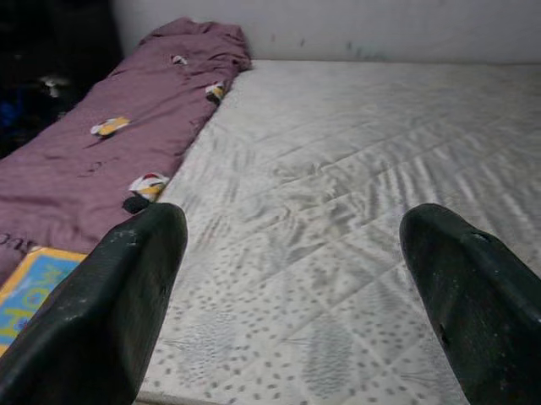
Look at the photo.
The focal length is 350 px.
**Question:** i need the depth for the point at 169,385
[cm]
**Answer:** 39.6 centimetres

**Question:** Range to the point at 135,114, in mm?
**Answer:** 928 millimetres

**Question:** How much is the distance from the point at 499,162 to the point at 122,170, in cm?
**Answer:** 80.4 centimetres

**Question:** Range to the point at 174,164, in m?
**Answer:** 0.754 metres

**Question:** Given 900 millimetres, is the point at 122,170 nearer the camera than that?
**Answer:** yes

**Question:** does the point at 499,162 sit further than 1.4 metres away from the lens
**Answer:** no

